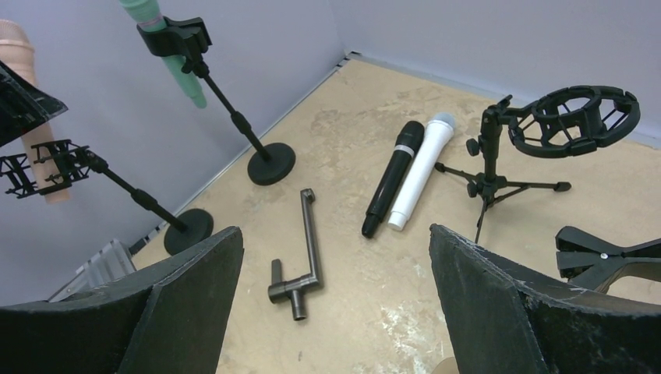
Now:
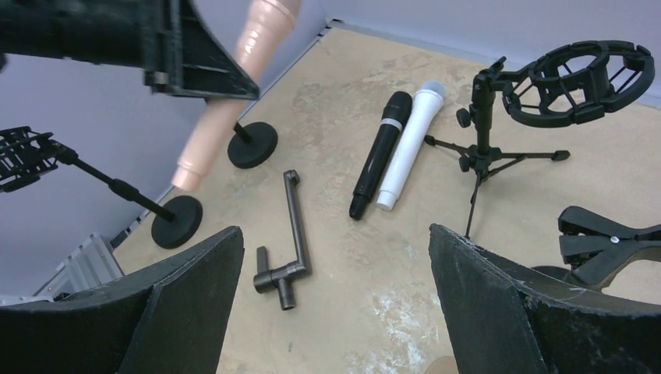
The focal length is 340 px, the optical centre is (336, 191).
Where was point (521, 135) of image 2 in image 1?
[526, 166]
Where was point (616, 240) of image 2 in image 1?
[605, 256]
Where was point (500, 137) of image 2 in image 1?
[506, 167]
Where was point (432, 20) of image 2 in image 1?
[444, 58]
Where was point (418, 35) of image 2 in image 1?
[431, 70]
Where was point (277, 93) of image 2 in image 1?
[296, 117]
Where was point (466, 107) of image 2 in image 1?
[475, 138]
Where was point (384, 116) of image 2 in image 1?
[398, 143]
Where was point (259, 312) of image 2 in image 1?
[272, 322]
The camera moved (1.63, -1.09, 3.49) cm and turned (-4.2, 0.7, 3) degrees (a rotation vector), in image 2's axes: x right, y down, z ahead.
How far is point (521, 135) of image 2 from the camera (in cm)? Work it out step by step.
Match in image 1: (526, 166)
Lens distortion: small
Corrected for the turn = (526, 166) rotated by (4.2, -0.7, -3) degrees = (520, 131)
Shift in y = 131 - 135 = -4 px, too small to triangulate
Depth ~ 50.2 cm
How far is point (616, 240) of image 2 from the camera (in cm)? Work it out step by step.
Match in image 1: (605, 256)
Lens distortion: small
Corrected for the turn = (605, 256) rotated by (4.2, -0.7, -3) degrees = (598, 216)
Shift in y = 216 - 240 = -24 px
Pixels from centre = 216 - 191 = 25 px
Depth = (focal length * move down - pixels from centre * move ahead) / shift = (340 * (-1.09) - 25 * 3.49) / (-24) = (-370.6 - 87.25) / (-24) = -457.85 / (-24) = 19.1 cm
